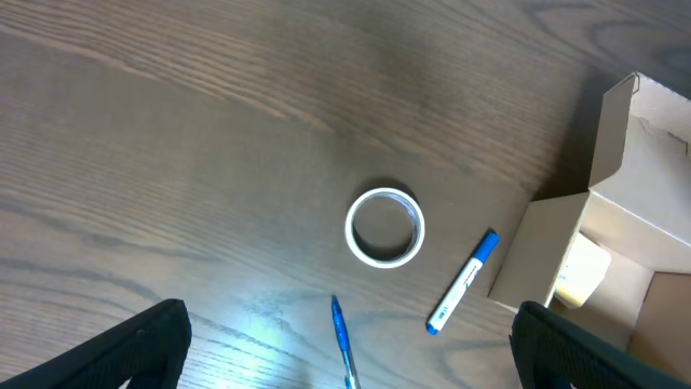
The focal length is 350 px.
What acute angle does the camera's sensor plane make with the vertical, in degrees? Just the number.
82
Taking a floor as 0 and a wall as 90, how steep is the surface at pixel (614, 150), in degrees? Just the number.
88
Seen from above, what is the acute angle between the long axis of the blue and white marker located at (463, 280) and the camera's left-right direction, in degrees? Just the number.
52
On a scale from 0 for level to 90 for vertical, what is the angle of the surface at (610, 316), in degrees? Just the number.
0
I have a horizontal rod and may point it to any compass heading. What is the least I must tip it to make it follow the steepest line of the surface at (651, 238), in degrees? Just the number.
86
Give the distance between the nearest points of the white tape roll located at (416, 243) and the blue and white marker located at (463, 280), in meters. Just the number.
0.06
